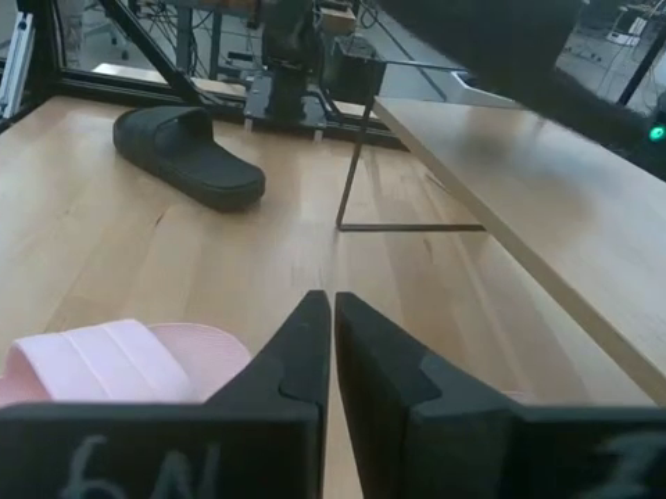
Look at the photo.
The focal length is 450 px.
Q: Looking at this photo, what's the depth of pixel (x=504, y=354)?
A: 40.5 cm
Q: Looking at this photo, what's the depth of pixel (x=608, y=257)?
A: 27.0 cm
Q: Looking at this photo, what's the depth of pixel (x=210, y=164)?
A: 51.3 cm
Q: Looking at this photo, what's the depth of pixel (x=172, y=60)?
A: 65.5 cm
Q: Looking at this photo, what's the depth of pixel (x=156, y=309)?
A: 35.5 cm
Q: Looking at this photo, what's the depth of pixel (x=391, y=293)?
A: 43.9 cm
Q: How far is pixel (x=383, y=395) from me, looking through this camera?
A: 6.9 cm
